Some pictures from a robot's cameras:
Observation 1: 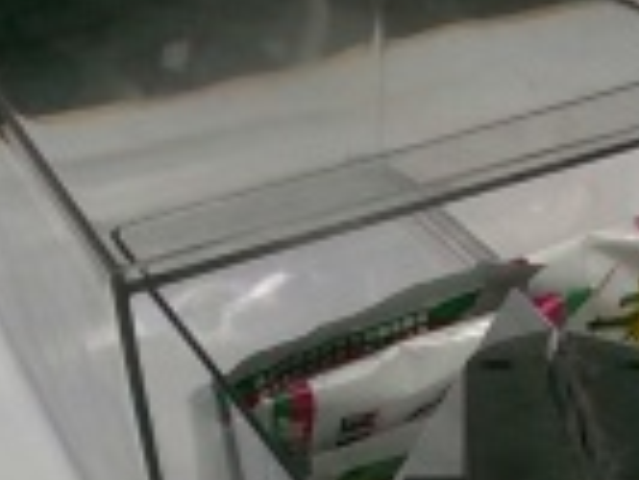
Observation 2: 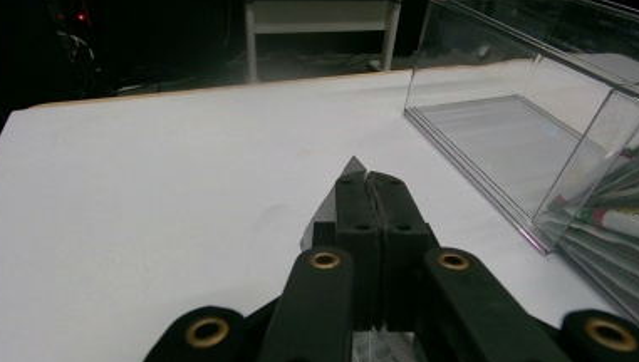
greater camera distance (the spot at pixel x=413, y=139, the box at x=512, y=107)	spot at pixel x=413, y=139
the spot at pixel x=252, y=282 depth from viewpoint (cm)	20.2
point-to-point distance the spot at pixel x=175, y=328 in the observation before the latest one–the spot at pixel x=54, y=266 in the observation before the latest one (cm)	5.3
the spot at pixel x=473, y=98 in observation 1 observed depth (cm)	33.7
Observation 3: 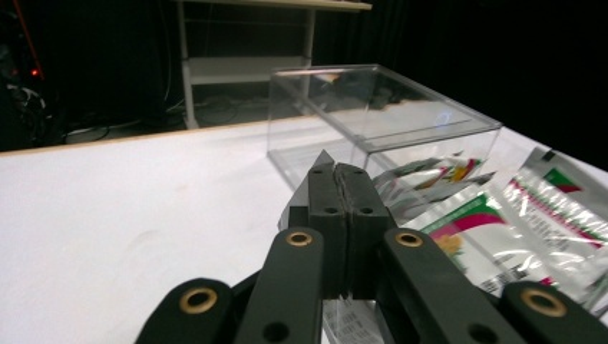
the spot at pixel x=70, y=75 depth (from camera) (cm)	148.4
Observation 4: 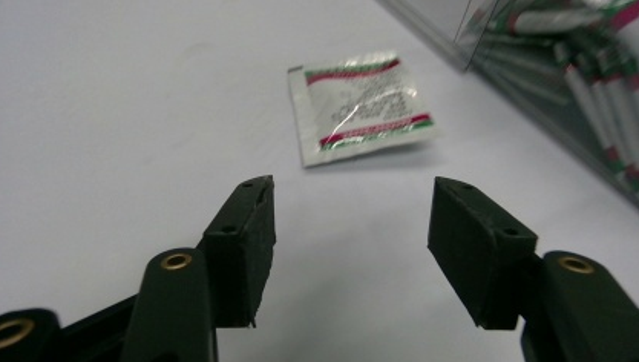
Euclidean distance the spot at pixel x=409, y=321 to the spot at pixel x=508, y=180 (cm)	9.3
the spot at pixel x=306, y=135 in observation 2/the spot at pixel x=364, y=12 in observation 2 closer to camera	spot at pixel x=306, y=135 in observation 2
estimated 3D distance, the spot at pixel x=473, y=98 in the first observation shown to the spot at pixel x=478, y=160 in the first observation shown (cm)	14.8
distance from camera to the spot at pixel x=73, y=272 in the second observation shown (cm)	20.0
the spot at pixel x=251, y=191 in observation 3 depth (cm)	34.3
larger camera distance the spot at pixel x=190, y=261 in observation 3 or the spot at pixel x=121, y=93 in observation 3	spot at pixel x=121, y=93 in observation 3
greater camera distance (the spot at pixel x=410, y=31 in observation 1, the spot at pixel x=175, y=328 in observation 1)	spot at pixel x=410, y=31 in observation 1
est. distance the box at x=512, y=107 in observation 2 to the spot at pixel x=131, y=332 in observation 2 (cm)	25.1
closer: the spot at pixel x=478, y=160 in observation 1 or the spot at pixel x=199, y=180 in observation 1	spot at pixel x=478, y=160 in observation 1
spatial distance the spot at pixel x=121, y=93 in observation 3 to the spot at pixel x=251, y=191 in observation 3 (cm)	147.8
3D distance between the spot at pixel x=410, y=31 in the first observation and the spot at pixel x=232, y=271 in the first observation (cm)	21.2
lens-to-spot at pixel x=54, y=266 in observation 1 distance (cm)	20.4
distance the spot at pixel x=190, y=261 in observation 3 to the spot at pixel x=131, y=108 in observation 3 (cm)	154.3
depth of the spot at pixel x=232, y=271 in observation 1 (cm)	16.9
